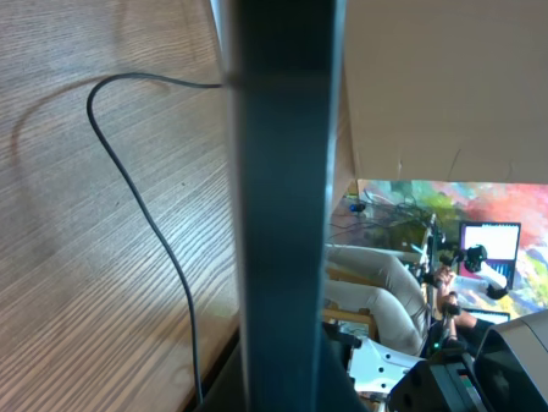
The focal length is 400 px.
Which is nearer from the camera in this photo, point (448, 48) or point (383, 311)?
point (448, 48)

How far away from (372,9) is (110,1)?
58.4cm

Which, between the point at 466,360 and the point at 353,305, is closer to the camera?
the point at 466,360

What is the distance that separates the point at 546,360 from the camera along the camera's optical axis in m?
0.120

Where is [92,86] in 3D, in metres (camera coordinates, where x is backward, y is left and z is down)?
(-0.335, 0.153, -0.100)

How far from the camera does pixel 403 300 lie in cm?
183.8

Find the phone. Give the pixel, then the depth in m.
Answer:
(280, 203), 0.049 m

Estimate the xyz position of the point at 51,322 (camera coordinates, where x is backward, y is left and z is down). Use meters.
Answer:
(-0.323, 0.179, 0.094)

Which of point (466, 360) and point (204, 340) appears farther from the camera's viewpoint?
point (204, 340)

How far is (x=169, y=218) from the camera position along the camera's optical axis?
427 millimetres

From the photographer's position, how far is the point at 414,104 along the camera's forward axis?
82.7 centimetres

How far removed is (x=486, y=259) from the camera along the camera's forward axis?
222.7 cm

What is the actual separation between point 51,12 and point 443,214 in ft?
7.965

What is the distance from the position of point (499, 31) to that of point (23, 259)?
0.782 meters

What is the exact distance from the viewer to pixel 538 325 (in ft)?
0.415

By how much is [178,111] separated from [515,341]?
0.379m

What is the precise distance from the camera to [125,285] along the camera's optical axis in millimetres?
385

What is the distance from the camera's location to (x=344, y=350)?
495 mm
